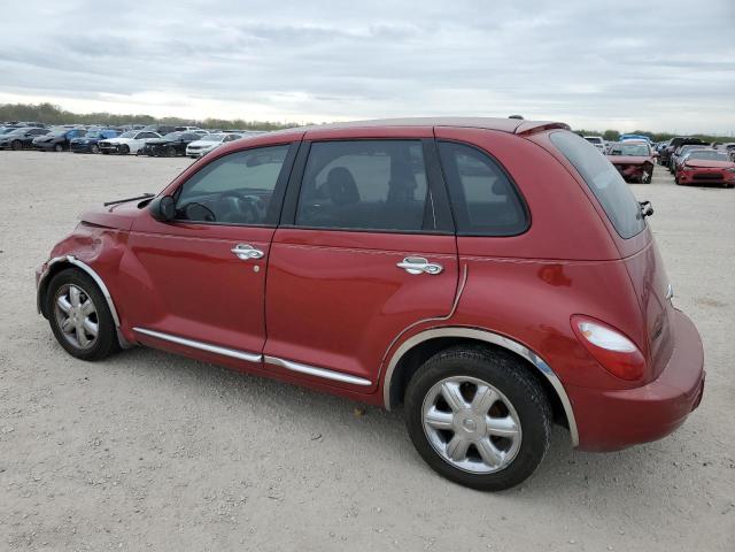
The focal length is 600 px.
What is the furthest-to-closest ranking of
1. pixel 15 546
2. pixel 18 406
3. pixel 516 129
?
1. pixel 18 406
2. pixel 516 129
3. pixel 15 546

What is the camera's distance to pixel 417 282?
2.93 m

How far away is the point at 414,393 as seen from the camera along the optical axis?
300 centimetres

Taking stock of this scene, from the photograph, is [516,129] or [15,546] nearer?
[15,546]

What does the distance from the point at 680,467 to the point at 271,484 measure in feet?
7.14

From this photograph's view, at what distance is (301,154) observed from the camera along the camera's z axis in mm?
3447

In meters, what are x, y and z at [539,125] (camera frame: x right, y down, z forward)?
(0.91, -0.79, 3.19)

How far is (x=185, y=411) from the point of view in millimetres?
3758

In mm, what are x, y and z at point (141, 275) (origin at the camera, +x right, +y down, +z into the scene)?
(-1477, -4, 3938)

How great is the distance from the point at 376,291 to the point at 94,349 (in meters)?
2.38

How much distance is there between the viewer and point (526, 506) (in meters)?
2.90

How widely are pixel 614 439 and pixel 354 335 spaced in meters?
1.33

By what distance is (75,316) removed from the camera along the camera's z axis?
433cm

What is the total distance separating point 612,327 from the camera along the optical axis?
2586 millimetres

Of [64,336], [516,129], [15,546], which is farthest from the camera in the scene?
[64,336]

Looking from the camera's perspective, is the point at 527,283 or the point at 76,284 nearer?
the point at 527,283

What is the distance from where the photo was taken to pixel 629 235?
2936mm

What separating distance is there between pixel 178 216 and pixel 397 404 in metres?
1.82

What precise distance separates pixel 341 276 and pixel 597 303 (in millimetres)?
1255

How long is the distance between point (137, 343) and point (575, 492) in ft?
9.59

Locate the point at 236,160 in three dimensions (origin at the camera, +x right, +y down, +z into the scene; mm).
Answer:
(-812, -712, 3715)

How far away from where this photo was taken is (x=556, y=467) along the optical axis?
127 inches

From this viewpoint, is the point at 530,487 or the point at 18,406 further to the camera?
the point at 18,406
